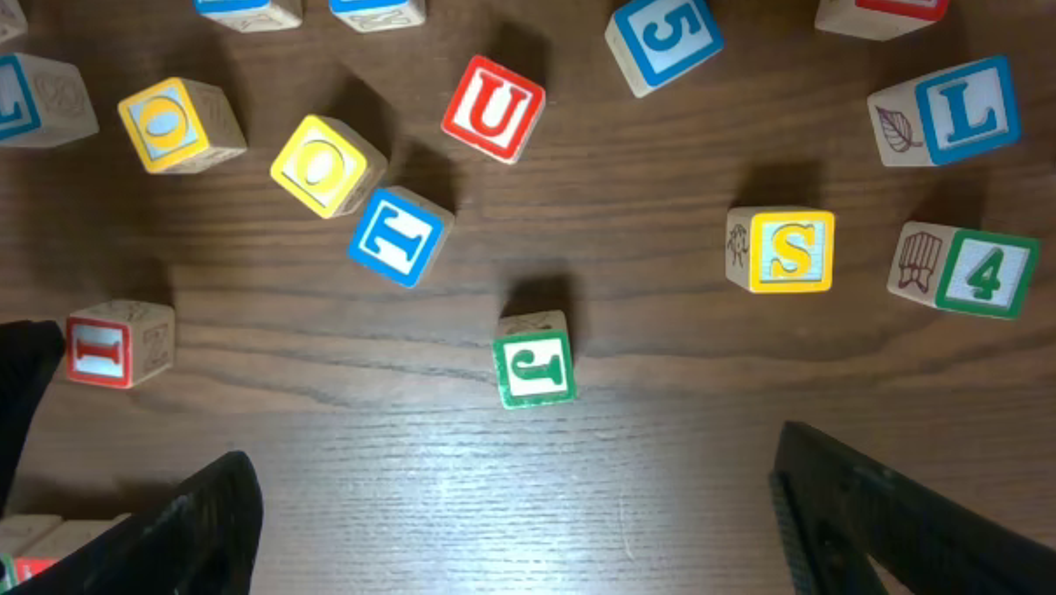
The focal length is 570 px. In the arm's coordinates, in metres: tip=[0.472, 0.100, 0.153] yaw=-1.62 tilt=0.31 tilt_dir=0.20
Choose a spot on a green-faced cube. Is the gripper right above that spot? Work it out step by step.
Green-faced cube: at (532, 356)
Going straight down, the gripper lands at: (527, 319)
Offset right in the image ≈ 0.003 m
Offset up in the image ≈ -0.013 m
Image right, in the arm's axes = (cos(yaw), sin(yaw)) = (cos(-1.62), sin(-1.62)) = (-0.049, -0.999)
Image up, in the arm's axes = (-sin(yaw), cos(yaw)) = (0.999, -0.049)
Move = offset right * image right + offset up * image up = 0.003 * (-0.049, -0.999) + (-0.013) * (0.999, -0.049) = (-0.013, -0.002) m
Target = tip + move = (0.472, 0.100) + (-0.013, -0.002) = (0.459, 0.098) m
Distance to move = sqrt((-0.013)^2 + (-0.002)^2) = 0.013 m
Lined up (within 0.02 m)? 0.013 < 0.02, so yes
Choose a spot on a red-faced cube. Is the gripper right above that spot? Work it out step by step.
Red-faced cube: at (497, 104)
Going straight down, the gripper lands at: (527, 319)
Offset right in the image ≈ -0.011 m
Offset up in the image ≈ 0.083 m
Image right, in the arm's axes = (cos(yaw), sin(yaw)) = (cos(-1.62), sin(-1.62)) = (-0.049, -0.999)
Image up, in the arm's axes = (-sin(yaw), cos(yaw)) = (0.999, -0.049)
Move = offset right * image right + offset up * image up = -0.011 * (-0.049, -0.999) + 0.083 * (0.999, -0.049) = (0.083, 0.007) m
Target = tip + move = (0.472, 0.100) + (0.083, 0.007) = (0.555, 0.107) m
Distance to move = sqrt(0.083^2 + 0.007^2) = 0.083 m
Lined up (within 0.02 m)? 0.083 >= 0.02, so no
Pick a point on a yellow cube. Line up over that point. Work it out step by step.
Yellow cube: at (179, 119)
Going straight down, the gripper lands at: (527, 319)
Offset right in the image ≈ -0.135 m
Offset up in the image ≈ 0.079 m
Image right, in the arm's axes = (cos(yaw), sin(yaw)) = (cos(-1.62), sin(-1.62)) = (-0.049, -0.999)
Image up, in the arm's axes = (-sin(yaw), cos(yaw)) = (0.999, -0.049)
Move = offset right * image right + offset up * image up = -0.135 * (-0.049, -0.999) + 0.079 * (0.999, -0.049) = (0.086, 0.131) m
Target = tip + move = (0.472, 0.100) + (0.086, 0.131) = (0.558, 0.231) m
Distance to move = sqrt(0.086^2 + 0.131^2) = 0.157 m
Already lined up (within 0.02 m)? 0.157 >= 0.02, so no
